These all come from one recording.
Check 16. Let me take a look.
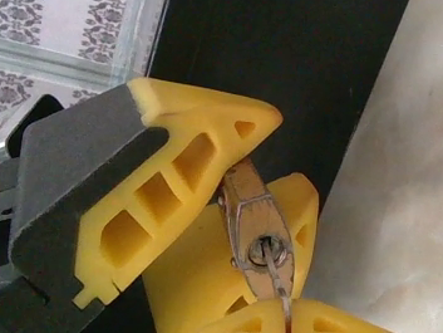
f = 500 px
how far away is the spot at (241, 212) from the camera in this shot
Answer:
approx. 4.4 in
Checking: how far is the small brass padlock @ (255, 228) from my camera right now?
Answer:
approx. 4.5 in
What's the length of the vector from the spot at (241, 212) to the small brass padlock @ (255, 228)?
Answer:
approx. 0.2 in
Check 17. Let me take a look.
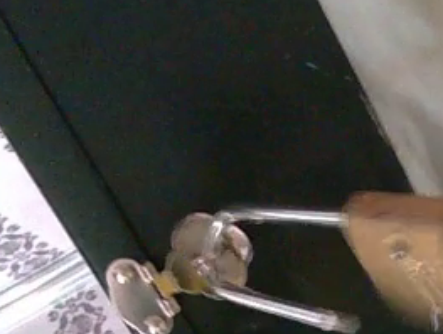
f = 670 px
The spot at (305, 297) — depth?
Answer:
approx. 7.0 in
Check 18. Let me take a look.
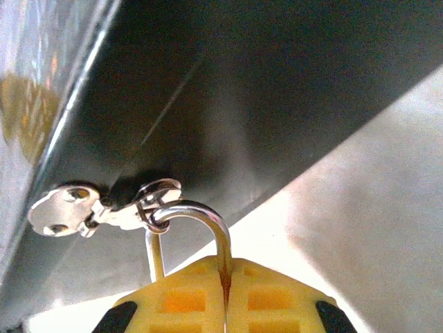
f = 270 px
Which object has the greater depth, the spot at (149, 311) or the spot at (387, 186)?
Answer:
the spot at (387, 186)
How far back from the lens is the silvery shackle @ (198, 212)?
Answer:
approx. 3.0 in
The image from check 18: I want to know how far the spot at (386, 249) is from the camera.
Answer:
approx. 3.3 in
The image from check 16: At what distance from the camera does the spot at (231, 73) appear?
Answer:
approx. 6.9 in
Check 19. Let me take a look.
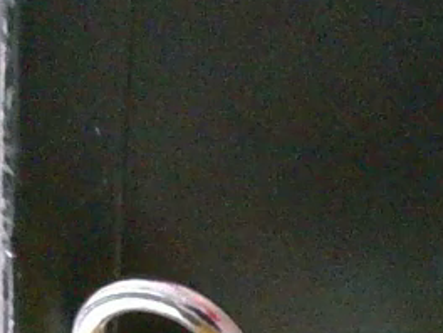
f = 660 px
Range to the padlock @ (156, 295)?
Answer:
approx. 3.1 in
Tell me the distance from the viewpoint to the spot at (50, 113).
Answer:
approx. 3.3 in
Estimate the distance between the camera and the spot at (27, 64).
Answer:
approx. 3.2 in
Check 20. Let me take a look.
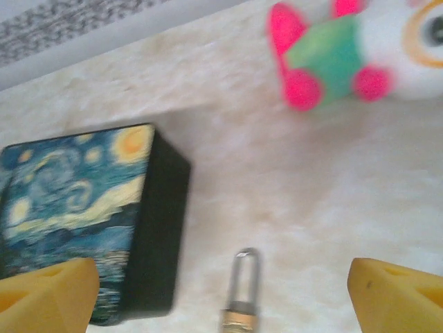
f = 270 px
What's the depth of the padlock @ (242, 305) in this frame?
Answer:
approx. 9.9 in
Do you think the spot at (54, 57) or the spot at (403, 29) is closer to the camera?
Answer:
the spot at (403, 29)
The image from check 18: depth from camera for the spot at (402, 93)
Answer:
approx. 3.3 in
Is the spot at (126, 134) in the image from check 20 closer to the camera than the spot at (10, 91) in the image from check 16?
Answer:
yes
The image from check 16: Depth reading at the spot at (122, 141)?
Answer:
approx. 4.2 in
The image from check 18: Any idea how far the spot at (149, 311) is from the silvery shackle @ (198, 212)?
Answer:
approx. 1.0 in
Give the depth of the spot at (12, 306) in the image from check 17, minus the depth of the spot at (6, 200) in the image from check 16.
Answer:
30.0 in
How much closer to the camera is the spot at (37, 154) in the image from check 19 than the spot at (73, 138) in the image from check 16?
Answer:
1.5 in
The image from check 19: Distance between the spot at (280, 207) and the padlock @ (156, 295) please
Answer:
approx. 1.2 in
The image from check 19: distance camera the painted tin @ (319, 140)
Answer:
approx. 4.0 in
